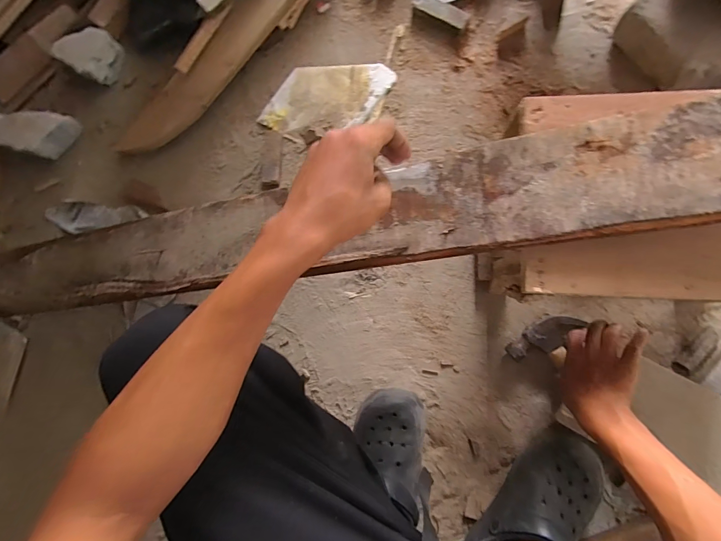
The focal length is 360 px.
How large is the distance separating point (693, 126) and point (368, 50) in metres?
0.527

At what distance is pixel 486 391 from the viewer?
0.604m

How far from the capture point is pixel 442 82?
0.657 meters

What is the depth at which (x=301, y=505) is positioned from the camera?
0.311m

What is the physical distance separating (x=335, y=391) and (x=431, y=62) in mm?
620

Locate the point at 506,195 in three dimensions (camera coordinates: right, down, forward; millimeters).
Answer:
(160, -82, 396)

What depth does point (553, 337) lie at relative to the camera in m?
0.562

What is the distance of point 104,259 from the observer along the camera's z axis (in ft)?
1.825

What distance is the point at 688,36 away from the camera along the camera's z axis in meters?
0.532

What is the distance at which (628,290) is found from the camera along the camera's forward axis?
388 millimetres

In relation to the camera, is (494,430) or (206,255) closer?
(206,255)

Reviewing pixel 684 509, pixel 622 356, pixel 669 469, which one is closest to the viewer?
pixel 684 509

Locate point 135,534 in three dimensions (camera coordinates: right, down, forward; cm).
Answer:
(-14.9, 17.4, 23.2)

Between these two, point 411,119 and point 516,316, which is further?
point 411,119

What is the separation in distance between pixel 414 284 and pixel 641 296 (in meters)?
0.321

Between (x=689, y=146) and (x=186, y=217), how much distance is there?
59.7cm

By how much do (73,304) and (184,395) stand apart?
1.497ft

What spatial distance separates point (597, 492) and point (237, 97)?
896mm

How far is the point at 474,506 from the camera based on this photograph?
57.6cm

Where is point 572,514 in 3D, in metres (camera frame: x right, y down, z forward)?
(0.301, 0.347, 0.506)

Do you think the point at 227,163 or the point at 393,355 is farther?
the point at 227,163

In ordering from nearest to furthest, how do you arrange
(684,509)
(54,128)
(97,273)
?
(684,509) → (97,273) → (54,128)

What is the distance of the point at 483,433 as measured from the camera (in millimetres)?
598
